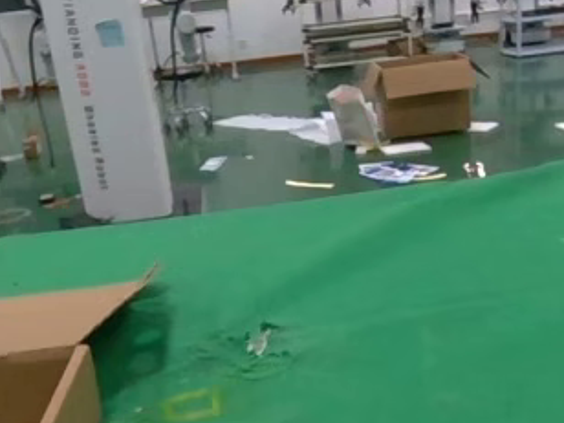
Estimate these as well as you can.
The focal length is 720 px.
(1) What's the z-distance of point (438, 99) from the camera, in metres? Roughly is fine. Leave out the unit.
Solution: 3.9
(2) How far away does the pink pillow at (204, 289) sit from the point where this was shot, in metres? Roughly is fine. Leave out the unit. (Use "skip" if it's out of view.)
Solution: skip
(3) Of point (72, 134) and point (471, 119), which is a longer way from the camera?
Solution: point (471, 119)
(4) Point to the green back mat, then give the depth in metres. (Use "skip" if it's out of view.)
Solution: (539, 352), 0.5 m
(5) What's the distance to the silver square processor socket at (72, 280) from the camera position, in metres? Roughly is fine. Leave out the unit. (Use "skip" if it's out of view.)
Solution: skip
